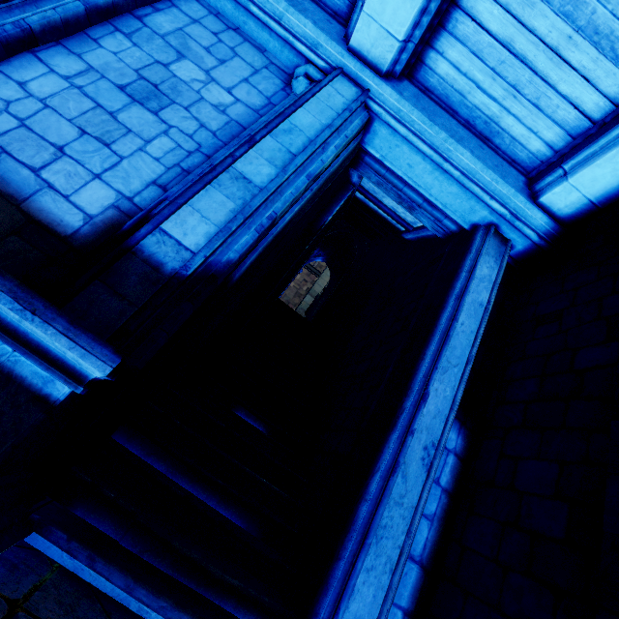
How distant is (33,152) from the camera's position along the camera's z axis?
2.90 metres

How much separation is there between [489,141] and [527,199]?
1.02m

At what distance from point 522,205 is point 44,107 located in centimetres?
581

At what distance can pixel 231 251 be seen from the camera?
2.94 meters

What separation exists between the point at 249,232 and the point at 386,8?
317cm

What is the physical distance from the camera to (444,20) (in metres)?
3.81

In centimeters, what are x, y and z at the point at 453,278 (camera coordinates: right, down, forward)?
(200, -44, 431)

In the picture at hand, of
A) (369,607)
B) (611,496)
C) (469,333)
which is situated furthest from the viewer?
(469,333)

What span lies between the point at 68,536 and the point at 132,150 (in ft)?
11.2

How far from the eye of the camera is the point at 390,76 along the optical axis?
4234mm

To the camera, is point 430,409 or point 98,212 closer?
point 98,212

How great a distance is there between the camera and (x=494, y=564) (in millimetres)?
2764

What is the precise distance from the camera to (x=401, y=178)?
502cm

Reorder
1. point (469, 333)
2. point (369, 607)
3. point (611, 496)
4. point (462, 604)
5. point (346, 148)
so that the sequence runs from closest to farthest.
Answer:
point (611, 496)
point (369, 607)
point (462, 604)
point (469, 333)
point (346, 148)

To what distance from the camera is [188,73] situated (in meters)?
3.81

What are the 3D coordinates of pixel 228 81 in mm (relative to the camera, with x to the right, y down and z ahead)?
(-1039, -2931, 3982)

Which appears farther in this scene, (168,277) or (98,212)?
(98,212)

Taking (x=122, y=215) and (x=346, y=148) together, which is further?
(x=346, y=148)

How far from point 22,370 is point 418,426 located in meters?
3.23

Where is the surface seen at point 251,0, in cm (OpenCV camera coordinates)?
(-76, -411, 411)

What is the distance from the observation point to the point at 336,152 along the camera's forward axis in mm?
3939

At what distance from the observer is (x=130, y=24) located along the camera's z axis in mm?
3773

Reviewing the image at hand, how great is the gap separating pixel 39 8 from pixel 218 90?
5.90ft
